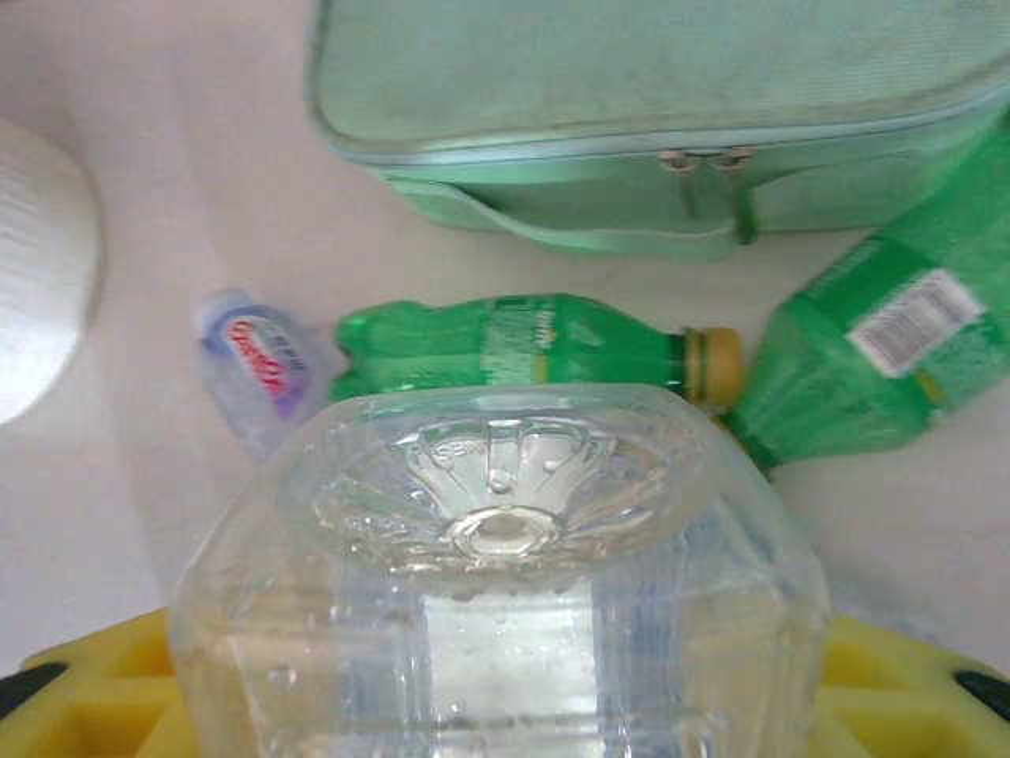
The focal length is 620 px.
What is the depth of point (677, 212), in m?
0.217
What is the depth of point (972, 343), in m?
0.176
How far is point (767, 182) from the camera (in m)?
0.201
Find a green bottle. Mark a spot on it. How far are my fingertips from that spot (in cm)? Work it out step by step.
Where the fingertips would meet: at (510, 600), depth ≈ 9.4 cm
Green bottle: at (524, 338), depth ≈ 22.9 cm
Ahead = object depth - fingertip depth = 22.9 - 9.4 = 13.5 cm
Right of the fingertips ≈ 0.7 cm
Down from the fingertips ≈ -4.8 cm
Distance = sqrt(ahead^2 + right^2 + down^2) = sqrt(13.5^2 + 0.7^2 + (-4.8)^2) = 14.3 cm
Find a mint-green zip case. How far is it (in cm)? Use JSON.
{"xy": [688, 127], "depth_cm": 18.6}
